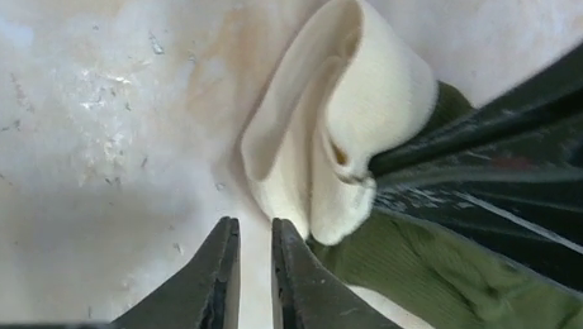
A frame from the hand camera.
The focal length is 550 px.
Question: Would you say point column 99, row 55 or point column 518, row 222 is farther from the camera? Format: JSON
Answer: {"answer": "point column 518, row 222"}

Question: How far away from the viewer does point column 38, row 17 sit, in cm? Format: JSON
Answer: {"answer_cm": 12.9}

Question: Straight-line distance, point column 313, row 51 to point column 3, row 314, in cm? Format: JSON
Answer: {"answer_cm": 11.7}

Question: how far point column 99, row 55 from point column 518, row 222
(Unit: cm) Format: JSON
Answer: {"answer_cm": 12.8}

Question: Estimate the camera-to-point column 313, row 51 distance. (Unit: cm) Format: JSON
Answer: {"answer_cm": 17.6}

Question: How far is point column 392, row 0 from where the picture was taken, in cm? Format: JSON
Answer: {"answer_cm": 21.2}

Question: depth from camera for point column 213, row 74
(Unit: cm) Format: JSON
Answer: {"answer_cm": 16.4}

